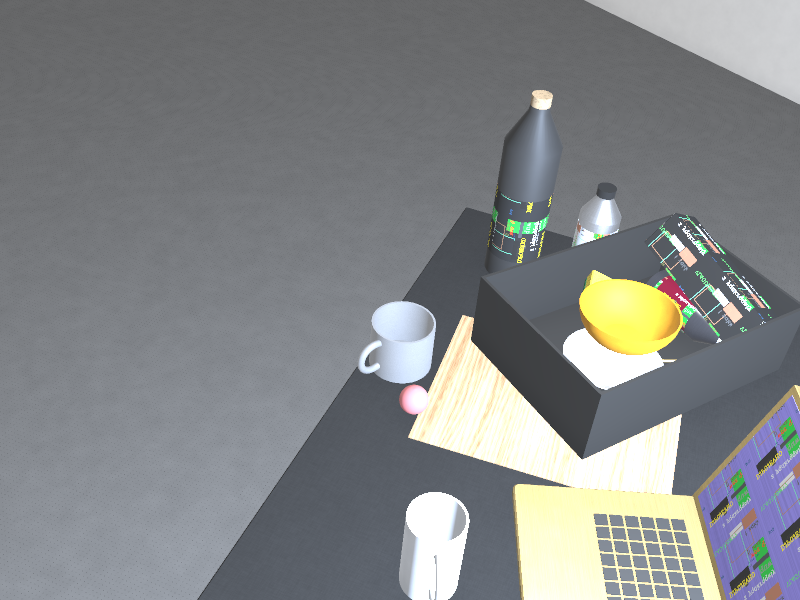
Q: what depth is the ball @ column 413, row 399 at
A: 1.20 m
Q: How far from the camera would you say the mug @ column 396, row 354 is?
A: 1.24 m
Q: Depth to the bottle @ column 524, row 187, please.
A: 1.35 m
Q: Estimate the distance from the camera to the bowl @ column 629, row 316.
A: 1.29 m
Q: Work out how far pixel column 688, row 381 is from the camera's viewpoint.
A: 1.21 m
Q: camera to pixel column 214, row 517 distance pls
A: 2.14 m
Q: From this vantage point, how far off is pixel column 702, row 540?
A: 1.09 m
